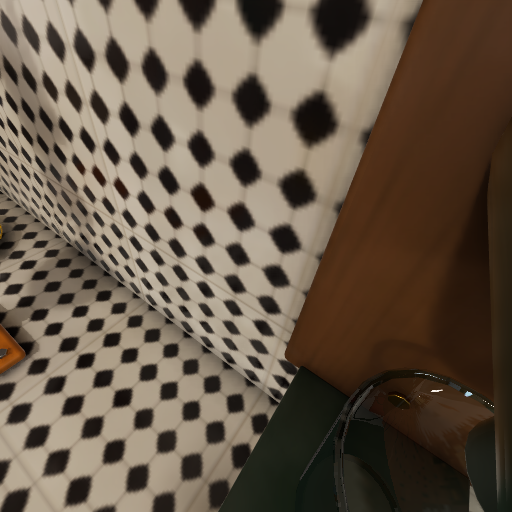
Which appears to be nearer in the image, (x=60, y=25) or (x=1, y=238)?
(x=60, y=25)

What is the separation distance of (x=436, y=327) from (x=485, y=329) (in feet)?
0.052

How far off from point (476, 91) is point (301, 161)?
67 mm

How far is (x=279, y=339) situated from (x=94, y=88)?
0.770ft

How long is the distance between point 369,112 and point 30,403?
37.9 centimetres

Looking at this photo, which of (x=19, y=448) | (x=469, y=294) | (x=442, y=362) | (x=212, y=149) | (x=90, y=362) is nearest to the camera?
(x=469, y=294)

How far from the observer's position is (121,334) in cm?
32.9

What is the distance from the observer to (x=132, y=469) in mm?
237

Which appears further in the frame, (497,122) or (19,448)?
(19,448)

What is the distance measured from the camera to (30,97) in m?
0.244

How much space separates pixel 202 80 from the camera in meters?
0.132

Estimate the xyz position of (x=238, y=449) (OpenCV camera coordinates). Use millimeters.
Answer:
(-17, 190, 256)

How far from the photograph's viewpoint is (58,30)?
174 millimetres

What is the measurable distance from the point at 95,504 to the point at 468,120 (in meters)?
0.345

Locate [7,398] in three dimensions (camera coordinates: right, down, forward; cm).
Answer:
(-25.4, 14.5, 26.6)

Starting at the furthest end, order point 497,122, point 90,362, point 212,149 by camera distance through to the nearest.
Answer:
1. point 90,362
2. point 212,149
3. point 497,122

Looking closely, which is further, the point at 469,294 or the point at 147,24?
the point at 147,24

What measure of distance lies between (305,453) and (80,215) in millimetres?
354

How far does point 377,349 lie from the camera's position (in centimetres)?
13.7

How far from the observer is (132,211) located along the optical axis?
0.816 ft

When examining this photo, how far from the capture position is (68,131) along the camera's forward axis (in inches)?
9.34

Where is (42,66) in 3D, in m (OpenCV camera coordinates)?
(-0.169, -0.150, 0.206)

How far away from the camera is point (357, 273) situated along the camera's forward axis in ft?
0.391
